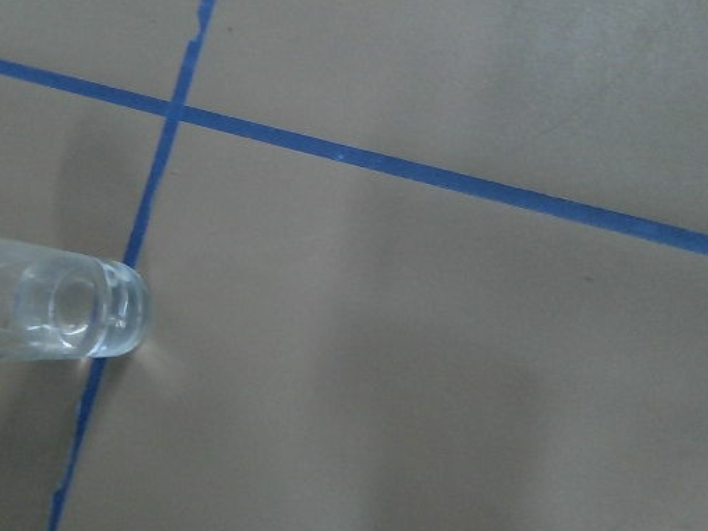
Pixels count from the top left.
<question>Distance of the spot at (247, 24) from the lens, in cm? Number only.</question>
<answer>39.7</answer>
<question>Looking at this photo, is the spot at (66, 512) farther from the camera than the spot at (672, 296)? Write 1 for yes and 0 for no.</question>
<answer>1</answer>
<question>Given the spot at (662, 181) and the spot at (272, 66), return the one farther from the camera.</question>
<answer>spot at (272, 66)</answer>
